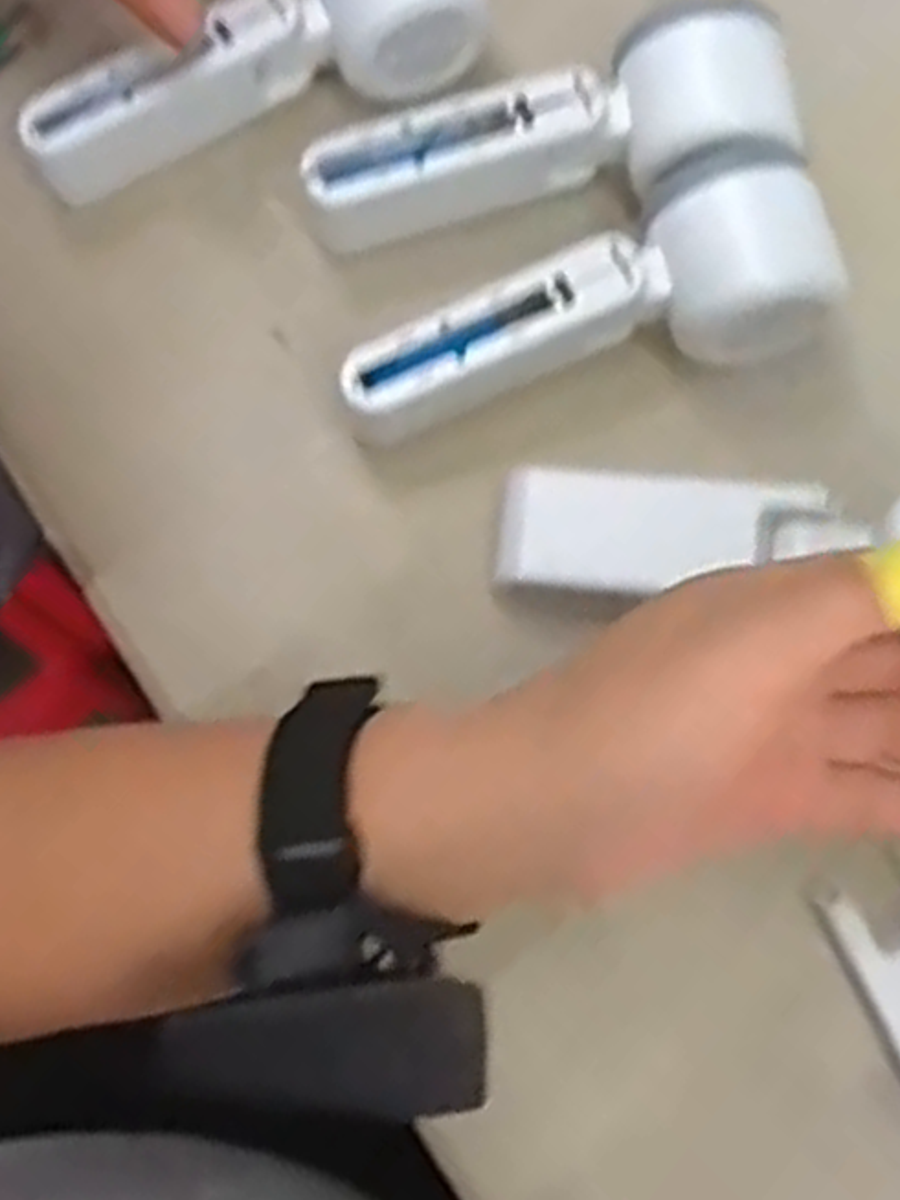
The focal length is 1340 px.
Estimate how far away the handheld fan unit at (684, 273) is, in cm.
43.9
